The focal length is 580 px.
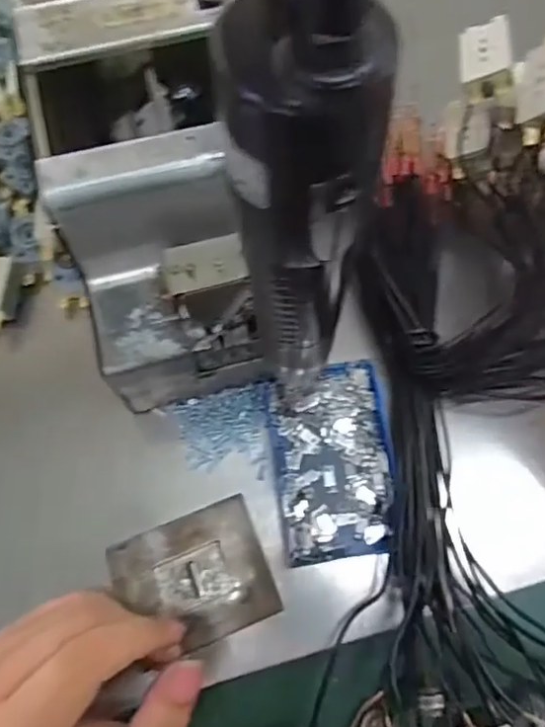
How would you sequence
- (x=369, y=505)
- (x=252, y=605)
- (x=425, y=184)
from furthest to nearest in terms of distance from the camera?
(x=425, y=184)
(x=369, y=505)
(x=252, y=605)

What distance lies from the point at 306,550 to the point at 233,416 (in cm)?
9.1

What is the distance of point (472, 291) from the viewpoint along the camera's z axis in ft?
1.207

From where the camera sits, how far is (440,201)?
1.280 feet

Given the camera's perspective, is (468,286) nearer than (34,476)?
Yes

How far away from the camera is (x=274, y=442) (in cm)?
34.9

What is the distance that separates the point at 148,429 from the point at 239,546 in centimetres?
9.9

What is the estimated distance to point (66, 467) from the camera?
0.628 m

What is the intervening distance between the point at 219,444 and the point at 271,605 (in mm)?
98

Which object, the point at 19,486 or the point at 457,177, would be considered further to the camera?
the point at 19,486

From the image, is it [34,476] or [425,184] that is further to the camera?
[34,476]

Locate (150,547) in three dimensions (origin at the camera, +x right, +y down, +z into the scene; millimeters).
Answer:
(-65, 98, 309)

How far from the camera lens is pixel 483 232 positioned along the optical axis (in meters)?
0.386

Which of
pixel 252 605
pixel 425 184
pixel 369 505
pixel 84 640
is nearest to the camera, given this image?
pixel 84 640

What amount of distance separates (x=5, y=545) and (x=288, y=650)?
39.2cm

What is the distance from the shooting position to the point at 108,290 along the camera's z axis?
12.03 inches

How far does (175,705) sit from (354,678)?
14.0 centimetres

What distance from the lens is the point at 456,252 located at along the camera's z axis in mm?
376

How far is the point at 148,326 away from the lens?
295 millimetres

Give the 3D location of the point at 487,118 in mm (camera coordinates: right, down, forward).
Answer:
(134, -153, 361)

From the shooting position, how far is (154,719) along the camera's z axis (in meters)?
0.232

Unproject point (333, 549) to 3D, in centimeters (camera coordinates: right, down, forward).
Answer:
(3.4, 10.5, 32.7)

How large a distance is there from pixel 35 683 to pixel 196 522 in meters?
0.112
